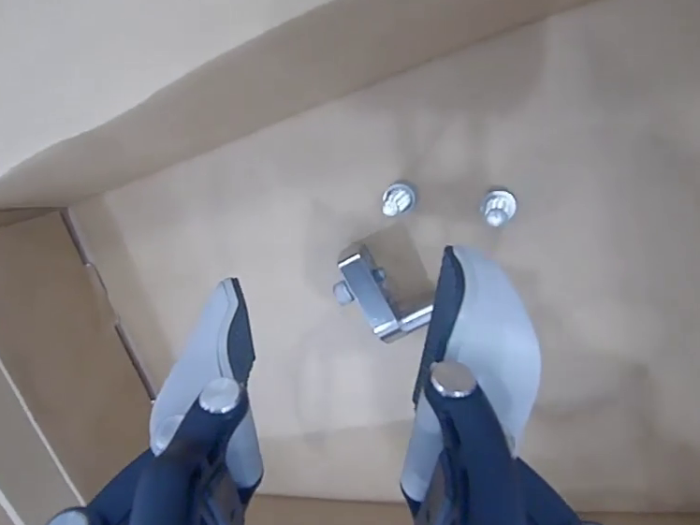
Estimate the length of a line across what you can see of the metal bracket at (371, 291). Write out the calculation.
Physical size: about 4.3 cm
Opposite edges: (337, 262), (416, 329)
Size in the image = sqrt((416 - 337)^2 + (329 - 262)^2) = 104 px
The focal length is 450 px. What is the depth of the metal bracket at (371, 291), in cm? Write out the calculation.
Depth = focal length * physical size / size in the image = 450 * 4.3 / 104 = 18.6 cm
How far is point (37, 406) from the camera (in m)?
0.213
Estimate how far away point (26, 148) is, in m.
0.155
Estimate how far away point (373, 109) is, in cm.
16.9
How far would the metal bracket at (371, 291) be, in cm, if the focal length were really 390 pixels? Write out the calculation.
Depth = focal length * physical size / size in the image = 390 * 4.3 / 104 = 16.1 cm
